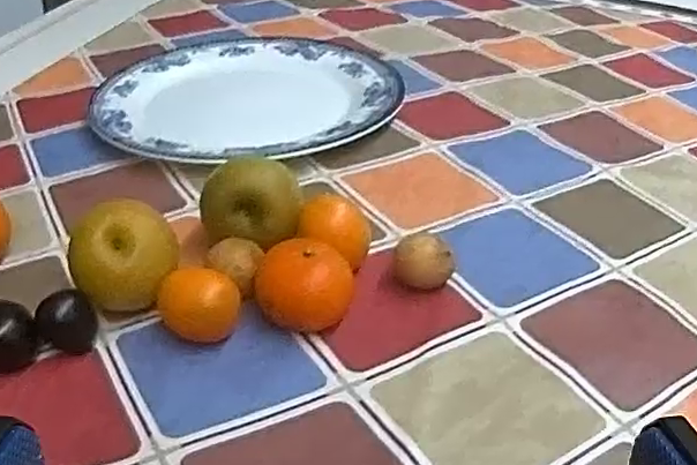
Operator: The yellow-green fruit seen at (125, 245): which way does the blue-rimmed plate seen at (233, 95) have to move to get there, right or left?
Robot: left
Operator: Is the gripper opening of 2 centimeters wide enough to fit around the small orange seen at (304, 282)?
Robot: No.
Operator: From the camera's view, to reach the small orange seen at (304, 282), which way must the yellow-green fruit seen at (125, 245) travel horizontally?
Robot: right
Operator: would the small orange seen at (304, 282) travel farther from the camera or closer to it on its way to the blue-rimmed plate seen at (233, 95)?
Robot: farther
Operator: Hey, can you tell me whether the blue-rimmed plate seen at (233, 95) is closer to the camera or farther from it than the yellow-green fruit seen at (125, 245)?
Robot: farther
